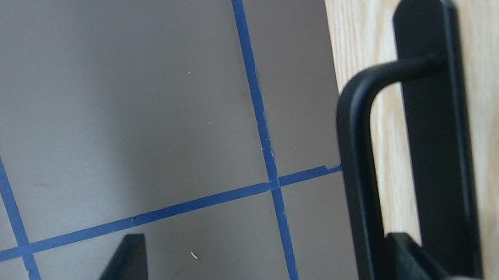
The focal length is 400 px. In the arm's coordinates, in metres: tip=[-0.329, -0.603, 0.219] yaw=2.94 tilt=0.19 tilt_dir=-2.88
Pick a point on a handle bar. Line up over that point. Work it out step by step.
Handle bar: at (356, 201)
Going straight down, the gripper lands at: (214, 160)
Error right in the picture ≈ 0.028 m
Error up in the picture ≈ 0.022 m, after correcting for the viewing angle (in raw pixels, the point is below the landing spot)
Picture right, in the arm's axes = (cos(yaw), sin(yaw)) = (cos(2.94), sin(2.94)) = (-0.980, 0.200)
Picture up, in the arm's axes = (-sin(yaw), cos(yaw)) = (-0.200, -0.980)
Move = error right × picture right + error up × picture up = 0.028 × (-0.980, 0.200) + 0.022 × (-0.200, -0.980) = (-0.032, -0.016) m
Goal = tip + move = (-0.329, -0.603) + (-0.032, -0.016) = (-0.361, -0.619) m
Distance to move = √((-0.032)² + (-0.016)²) = 0.036 m
Lined up before the move (within 0.02 m)? 0.036 ≥ 0.02, so no
